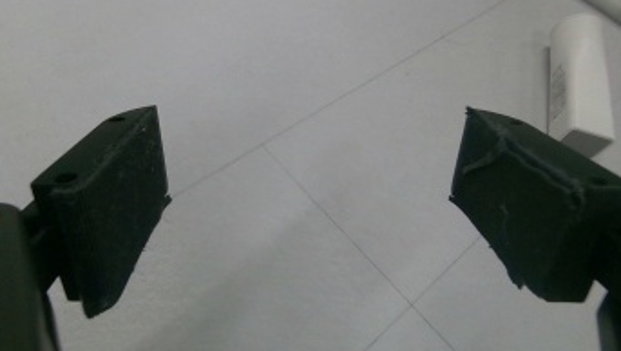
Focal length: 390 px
[INFO] depth to the white stick at (582,84) (inches): 7.8
[INFO] Euclidean distance point (223,290) to the white stick at (582,84) (inches): 7.6
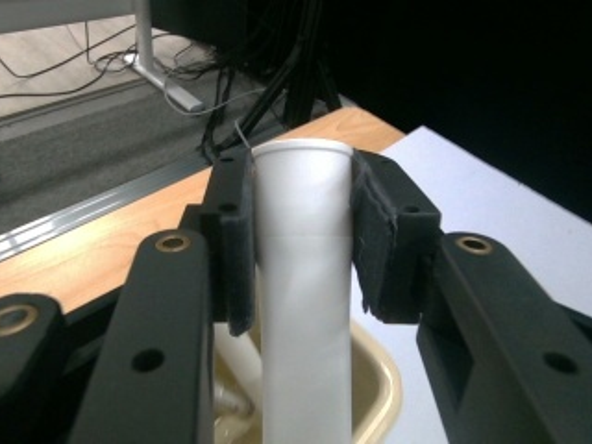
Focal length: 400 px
[INFO] depth to the white tube at (302,278) (inches): 3.8
[INFO] Euclidean distance the white tube at (302,278) to point (56,152) (inches): 56.0
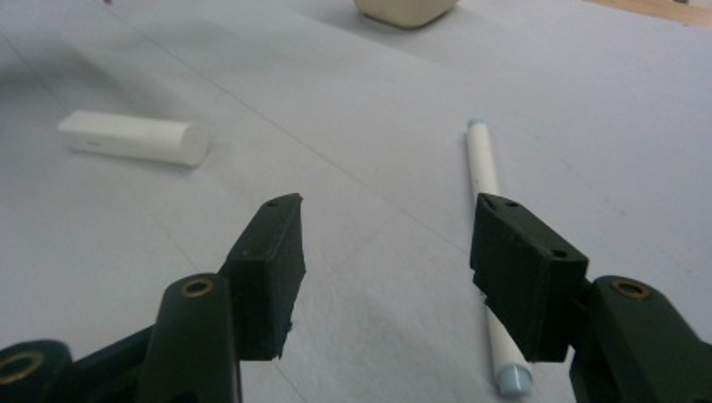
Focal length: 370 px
[INFO] depth to point (118,163) (inches): 8.8
[INFO] Euclidean distance point (37,204) to point (118,163) (inches): 1.8
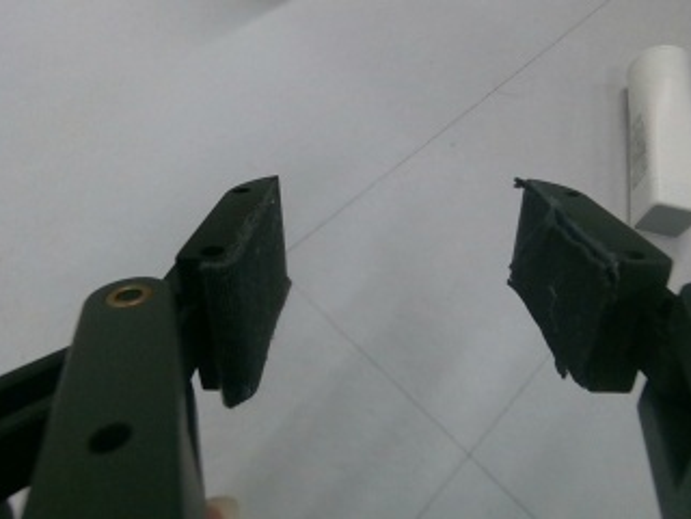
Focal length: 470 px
[INFO] depth to the white tube at (664,139) (inches): 6.9
[INFO] Euclidean distance point (480,334) to the white tube at (664,139) (inches): 4.2
